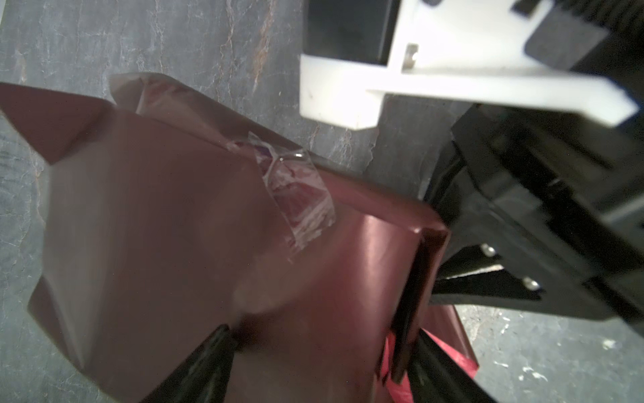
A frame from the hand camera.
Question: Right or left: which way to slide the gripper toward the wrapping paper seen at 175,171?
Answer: left

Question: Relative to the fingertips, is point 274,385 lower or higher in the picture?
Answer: lower

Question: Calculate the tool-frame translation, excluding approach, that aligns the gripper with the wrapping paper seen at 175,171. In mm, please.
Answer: left by 62 millimeters, up by 56 millimeters

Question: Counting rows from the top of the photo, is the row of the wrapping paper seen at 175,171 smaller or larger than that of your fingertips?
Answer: smaller

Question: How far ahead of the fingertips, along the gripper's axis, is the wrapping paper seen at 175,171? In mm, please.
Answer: ~30 millimeters

